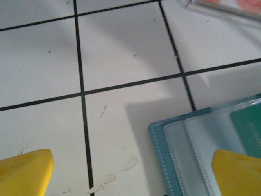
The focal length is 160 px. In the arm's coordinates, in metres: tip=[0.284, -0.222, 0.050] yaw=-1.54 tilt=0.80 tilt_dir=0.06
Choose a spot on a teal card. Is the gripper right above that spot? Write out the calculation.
Teal card: pixel (248, 126)
Going straight down, the gripper lands at: (133, 157)
Gap right in the image ≈ 0.099 m
Gap up in the image ≈ 0.024 m
Image right, in the arm's axes = (cos(yaw), sin(yaw)) = (cos(-1.54), sin(-1.54)) = (0.031, -1.000)
Image up, in the arm's axes = (-sin(yaw), cos(yaw)) = (1.000, 0.031)
Move = gap right × image right + gap up × image up = 0.099 × (0.031, -1.000) + 0.024 × (1.000, 0.031) = (0.027, -0.098) m
New position = tip + move = (0.284, -0.222) + (0.027, -0.098) = (0.311, -0.320) m
Distance to move = √(0.027² + (-0.098)²) = 0.102 m
Lined up (within 0.02 m)? 0.102 ≥ 0.02, so no
